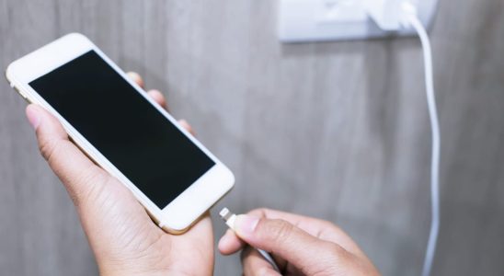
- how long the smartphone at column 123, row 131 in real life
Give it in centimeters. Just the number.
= 13
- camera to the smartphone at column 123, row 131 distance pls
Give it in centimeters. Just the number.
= 49
